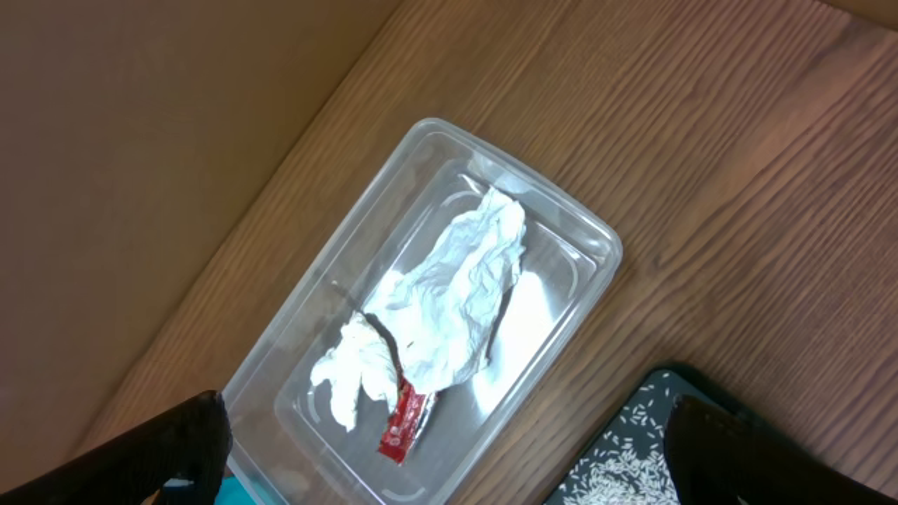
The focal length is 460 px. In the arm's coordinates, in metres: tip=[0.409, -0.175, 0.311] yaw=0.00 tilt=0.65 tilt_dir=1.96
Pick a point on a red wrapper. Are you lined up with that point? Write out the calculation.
Red wrapper: pixel (407, 421)
Going straight down, the gripper lands at: (547, 348)
Gap right in the image ≈ -0.116 m
Gap up in the image ≈ -0.062 m
Image right, in the arm's axes = (cos(yaw), sin(yaw)) = (cos(0.00), sin(0.00)) = (1.000, 0.000)
Image up, in the arm's axes = (-sin(yaw), cos(yaw)) = (0.000, 1.000)
Move = gap right × image right + gap up × image up = -0.116 × (1.000, 0.000) + (-0.062) × (0.000, 1.000) = (-0.116, -0.062) m
Goal = tip + move = (0.409, -0.175) + (-0.116, -0.062) = (0.293, -0.237) m
Length of the move = √((-0.116)² + (-0.062)²) = 0.132 m
Lined up (within 0.02 m)? 0.132 ≥ 0.02, so no
